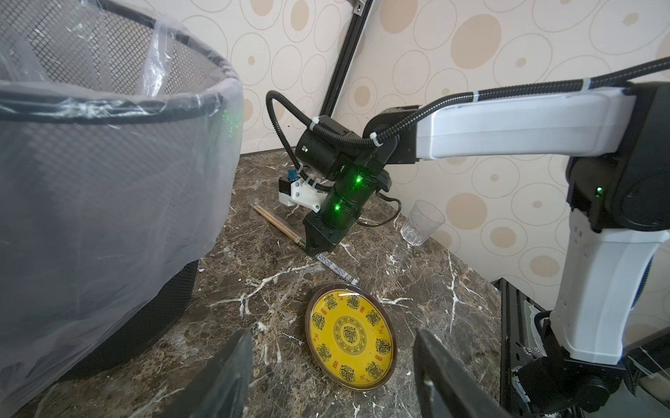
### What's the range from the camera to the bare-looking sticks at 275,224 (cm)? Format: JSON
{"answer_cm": 47.7}

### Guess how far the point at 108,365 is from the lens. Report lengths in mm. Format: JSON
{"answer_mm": 236}

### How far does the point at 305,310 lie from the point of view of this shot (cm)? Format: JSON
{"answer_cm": 36.9}

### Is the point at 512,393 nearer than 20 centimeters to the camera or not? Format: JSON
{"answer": false}

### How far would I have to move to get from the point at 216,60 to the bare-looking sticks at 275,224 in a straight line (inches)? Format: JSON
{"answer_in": 11.9}

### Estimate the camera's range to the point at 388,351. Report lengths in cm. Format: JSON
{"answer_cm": 36.3}

